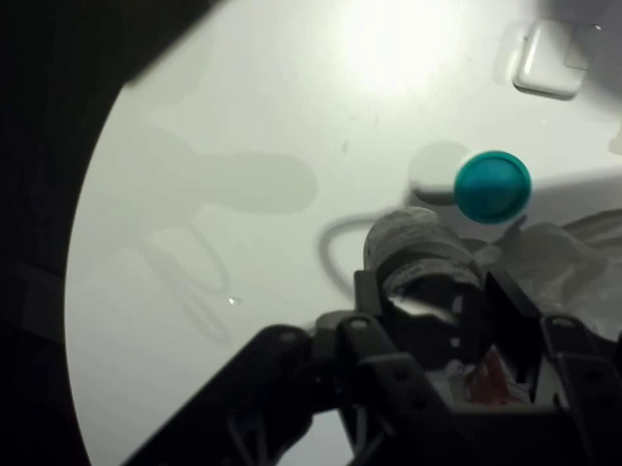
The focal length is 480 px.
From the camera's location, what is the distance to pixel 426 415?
0.083 metres

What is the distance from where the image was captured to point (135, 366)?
0.501 m

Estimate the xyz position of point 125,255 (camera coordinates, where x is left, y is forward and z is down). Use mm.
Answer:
(177, 472, 22)

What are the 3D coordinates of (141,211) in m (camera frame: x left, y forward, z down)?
(0.157, 0.456, -0.020)

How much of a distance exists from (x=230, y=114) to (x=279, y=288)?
15.9 centimetres

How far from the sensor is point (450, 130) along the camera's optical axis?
1.202ft

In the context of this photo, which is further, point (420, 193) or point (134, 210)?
point (134, 210)

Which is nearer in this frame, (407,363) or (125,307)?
(407,363)

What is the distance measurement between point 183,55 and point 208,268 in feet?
0.616

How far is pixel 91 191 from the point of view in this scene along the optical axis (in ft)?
1.528

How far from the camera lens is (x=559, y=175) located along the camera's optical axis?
0.354 meters

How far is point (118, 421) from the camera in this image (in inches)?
20.68

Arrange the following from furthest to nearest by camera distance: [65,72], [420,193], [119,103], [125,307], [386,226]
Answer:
[65,72], [125,307], [119,103], [420,193], [386,226]

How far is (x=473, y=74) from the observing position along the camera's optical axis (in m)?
0.353

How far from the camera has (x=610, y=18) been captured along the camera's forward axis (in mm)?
321

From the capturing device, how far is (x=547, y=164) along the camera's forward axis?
0.354 meters

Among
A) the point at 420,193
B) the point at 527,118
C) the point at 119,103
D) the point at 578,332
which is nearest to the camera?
the point at 578,332

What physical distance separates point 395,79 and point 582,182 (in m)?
0.164

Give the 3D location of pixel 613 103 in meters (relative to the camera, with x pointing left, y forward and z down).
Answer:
(-0.221, 0.333, -0.095)

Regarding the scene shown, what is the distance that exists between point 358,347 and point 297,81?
0.314 meters

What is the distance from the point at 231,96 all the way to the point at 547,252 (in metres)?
0.282

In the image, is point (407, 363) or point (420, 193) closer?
point (407, 363)

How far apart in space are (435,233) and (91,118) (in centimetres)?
129.3
